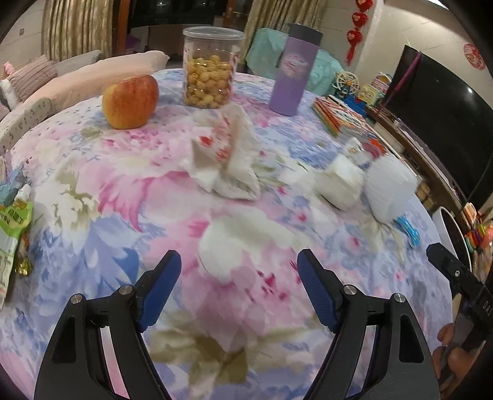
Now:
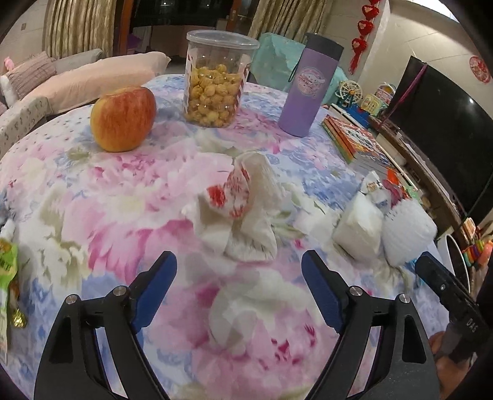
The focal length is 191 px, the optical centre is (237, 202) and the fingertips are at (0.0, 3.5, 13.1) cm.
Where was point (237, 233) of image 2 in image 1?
[225, 176]
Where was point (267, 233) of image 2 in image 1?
[248, 170]
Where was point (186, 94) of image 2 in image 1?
[185, 81]
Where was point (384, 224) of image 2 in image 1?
[365, 180]
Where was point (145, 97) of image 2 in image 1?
[150, 82]
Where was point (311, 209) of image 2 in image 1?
[294, 167]
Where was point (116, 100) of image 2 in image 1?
[125, 84]
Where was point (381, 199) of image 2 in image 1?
[363, 161]
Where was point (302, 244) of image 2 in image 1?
[284, 190]
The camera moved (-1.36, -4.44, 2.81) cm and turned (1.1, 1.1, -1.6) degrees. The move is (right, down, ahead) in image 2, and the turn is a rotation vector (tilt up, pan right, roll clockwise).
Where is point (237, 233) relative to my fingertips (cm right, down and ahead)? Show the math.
Match in image 1: (225, 176)
Lens distortion: small
With the camera's turn undone = (225, 176) rotated by (-1.1, -1.1, 1.6) degrees = (222, 179)
Parallax in y = 179 - 233 = -54 px
Pixels from centre = 179 - 202 = -23 px
Depth = (focal length * move down - pixels from centre * move ahead) / parallax = (191 * (-4.44) - (-23) * 2.81) / (-54) = (-848.04 - (-64.63)) / (-54) = -783.41 / (-54) = 14.5 cm
Right of the camera = (x - centre x) * depth / focal length = (237 - 237) * 14.5 / 191 = 0.0 cm
Down from the camera = (y - centre y) * depth / focal length = (233 - 202) * 14.5 / 191 = 2.4 cm
From the fingertips = (right, down, depth) - fingertips = (0.0, 2.4, 14.5) - (0.0, 3.5, 13.1) = (0.0, -1.1, 1.4) cm
Between the fingers? no
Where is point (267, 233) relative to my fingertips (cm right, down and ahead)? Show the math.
Match in image 1: (248, 170)
Lens distortion: small
With the camera's turn undone = (248, 170) rotated by (-1.1, -1.1, 1.6) degrees = (245, 174)
Parallax in y = 174 - 233 = -59 px
Pixels from centre = 174 - 202 = -28 px
Depth = (focal length * move down - pixels from centre * move ahead) / parallax = (191 * (-4.44) - (-28) * 2.81) / (-59) = (-848.04 - (-78.68)) / (-59) = -769.36 / (-59) = 13.0 cm
Right of the camera = (x - centre x) * depth / focal length = (267 - 237) * 13.0 / 191 = 2.0 cm
Down from the camera = (y - centre y) * depth / focal length = (233 - 202) * 13.0 / 191 = 2.1 cm
From the fingertips = (right, down, depth) - fingertips = (2.0, 2.1, 13.0) - (0.0, 3.5, 13.1) = (2.0, -1.4, -0.1) cm
Between the fingers? maybe
